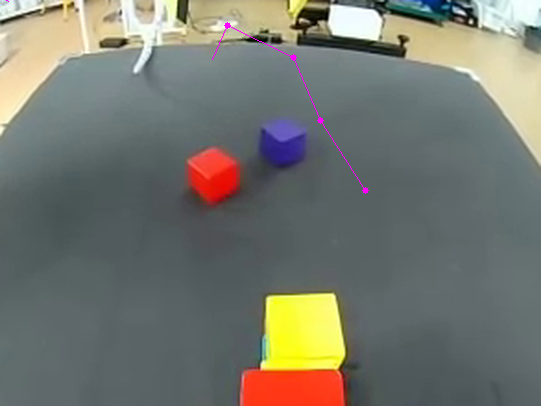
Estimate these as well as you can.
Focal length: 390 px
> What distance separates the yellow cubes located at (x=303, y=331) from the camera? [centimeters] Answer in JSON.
{"value_cm": 15.0}
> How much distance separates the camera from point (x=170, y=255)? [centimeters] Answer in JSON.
{"value_cm": 28.3}
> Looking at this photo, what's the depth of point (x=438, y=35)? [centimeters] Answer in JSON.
{"value_cm": 294.9}
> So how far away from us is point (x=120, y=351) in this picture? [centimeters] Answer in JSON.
{"value_cm": 22.7}
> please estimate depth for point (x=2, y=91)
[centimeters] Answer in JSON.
{"value_cm": 231.7}
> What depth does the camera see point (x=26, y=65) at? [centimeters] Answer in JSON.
{"value_cm": 259.7}
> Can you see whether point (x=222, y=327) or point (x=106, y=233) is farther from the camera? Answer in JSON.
{"value": "point (x=106, y=233)"}
